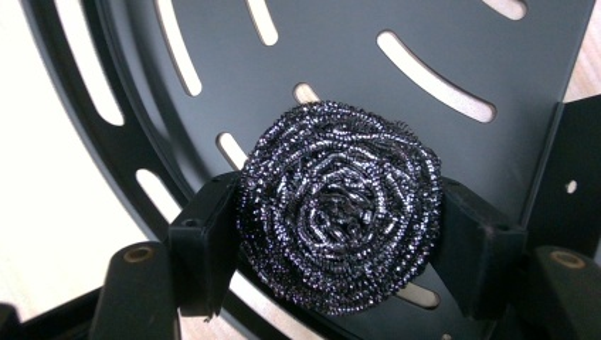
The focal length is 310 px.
The depth of the surface at (287, 213) is 69 mm.
By my estimate, the scourer at (340, 201) is 68 mm from the camera.
Of the surface at (34, 63) and the surface at (550, 20), the shallower in depth is the surface at (550, 20).
distance from the scourer at (340, 201) to the tray at (425, 114) is roughly 80 mm
